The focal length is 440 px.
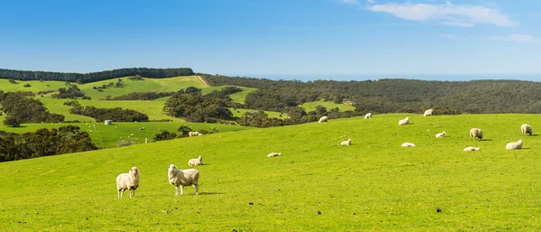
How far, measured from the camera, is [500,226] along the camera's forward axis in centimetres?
1484

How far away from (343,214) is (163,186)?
16788 millimetres

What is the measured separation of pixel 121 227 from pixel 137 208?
4638 millimetres

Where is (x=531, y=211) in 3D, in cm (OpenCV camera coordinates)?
(982, 359, 1655)

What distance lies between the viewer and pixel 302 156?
138ft

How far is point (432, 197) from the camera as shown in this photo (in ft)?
67.5

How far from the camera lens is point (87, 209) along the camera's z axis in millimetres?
20578

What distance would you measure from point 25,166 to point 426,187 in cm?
4608

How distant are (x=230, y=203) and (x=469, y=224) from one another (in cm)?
1058

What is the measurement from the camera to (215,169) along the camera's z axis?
39188mm

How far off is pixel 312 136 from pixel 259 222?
3575cm

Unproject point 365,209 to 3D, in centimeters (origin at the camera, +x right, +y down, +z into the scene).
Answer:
(398, 392, 1839)

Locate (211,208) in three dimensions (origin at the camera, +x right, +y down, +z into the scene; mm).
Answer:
(-2667, 4154, 19875)

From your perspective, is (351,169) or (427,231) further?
(351,169)

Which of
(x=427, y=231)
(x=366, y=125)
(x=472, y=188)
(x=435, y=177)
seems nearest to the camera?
(x=427, y=231)

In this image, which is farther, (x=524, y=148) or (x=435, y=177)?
(x=524, y=148)

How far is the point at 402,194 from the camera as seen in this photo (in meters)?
21.7

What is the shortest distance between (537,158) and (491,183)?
10712 mm

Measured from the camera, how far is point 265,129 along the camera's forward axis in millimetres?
61375

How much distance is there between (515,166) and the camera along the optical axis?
28406 mm

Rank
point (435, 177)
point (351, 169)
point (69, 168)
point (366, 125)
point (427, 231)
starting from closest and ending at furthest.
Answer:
point (427, 231) < point (435, 177) < point (351, 169) < point (69, 168) < point (366, 125)

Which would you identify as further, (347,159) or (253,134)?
(253,134)

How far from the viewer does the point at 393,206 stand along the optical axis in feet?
62.1
